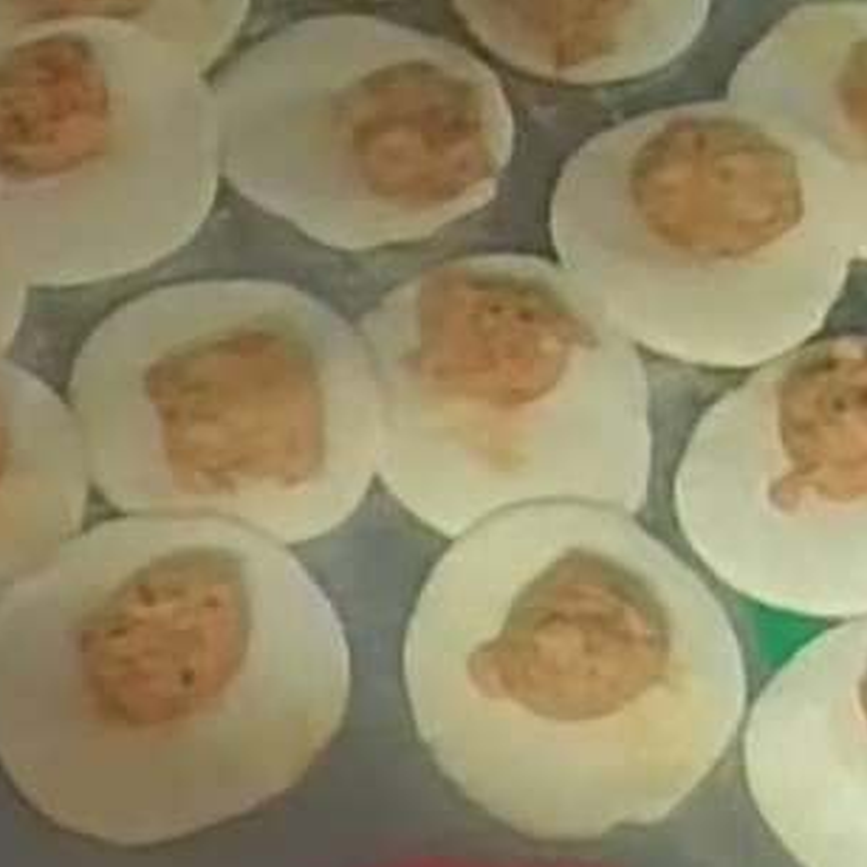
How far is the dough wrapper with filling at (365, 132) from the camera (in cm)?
62.6
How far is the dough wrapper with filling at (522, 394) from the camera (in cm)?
58.2
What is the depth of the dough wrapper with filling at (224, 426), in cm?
58.4
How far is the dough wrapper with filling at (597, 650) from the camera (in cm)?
54.3
